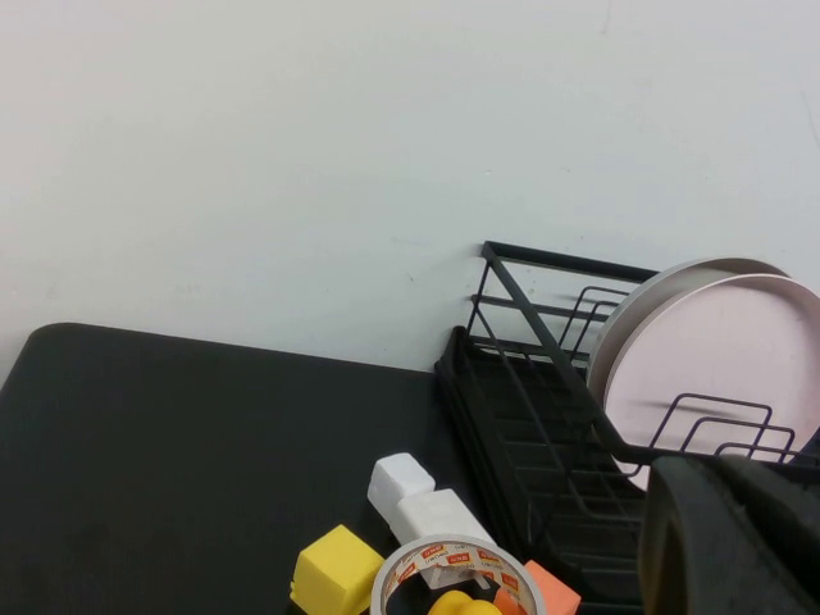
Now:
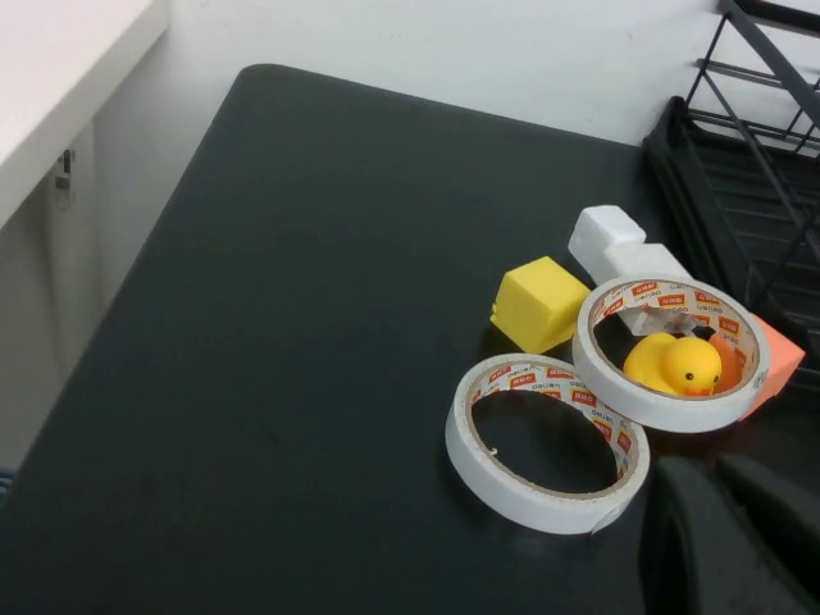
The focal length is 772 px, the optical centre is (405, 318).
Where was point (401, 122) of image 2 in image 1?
[201, 373]
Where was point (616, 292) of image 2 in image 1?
[407, 559]
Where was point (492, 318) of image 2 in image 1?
[292, 595]
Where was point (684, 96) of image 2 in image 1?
[465, 325]
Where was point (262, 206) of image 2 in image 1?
[46, 496]
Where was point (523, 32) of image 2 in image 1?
[314, 281]
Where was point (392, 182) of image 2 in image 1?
[190, 445]
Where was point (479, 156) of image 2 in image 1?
[280, 403]
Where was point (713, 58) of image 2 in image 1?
[484, 293]
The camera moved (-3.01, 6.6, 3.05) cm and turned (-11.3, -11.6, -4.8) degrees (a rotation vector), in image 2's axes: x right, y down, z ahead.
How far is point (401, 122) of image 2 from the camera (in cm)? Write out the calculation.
Match in image 1: (201, 373)
Lens distortion: small
Corrected for the turn = (201, 373) rotated by (11.3, 11.6, 4.8) degrees = (364, 210)
Shift in y = 210 − 122 = 88 px
Pixels from centre = 210 − 318 = -108 px
Depth = (focal length × move down − pixels from centre × move ahead) / shift = (772 × 6.6 − (-108) × 3.05) / 88 = (5095.2 − (-329.4)) / 88 = 5424.6 / 88 = 61.6 cm
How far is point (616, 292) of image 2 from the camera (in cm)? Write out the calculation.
Match in image 1: (407, 559)
Lens distortion: small
Corrected for the turn = (407, 559) rotated by (11.3, 11.6, 4.8) degrees = (549, 408)
Shift in y = 408 − 292 = 116 px
Pixels from centre = 408 − 318 = 90 px
Depth = (focal length × move down − pixels from centre × move ahead) / shift = (772 × 6.6 − 90 × 3.05) / 116 = (5095.2 − 274.5) / 116 = 4820.7 / 116 = 41.6 cm
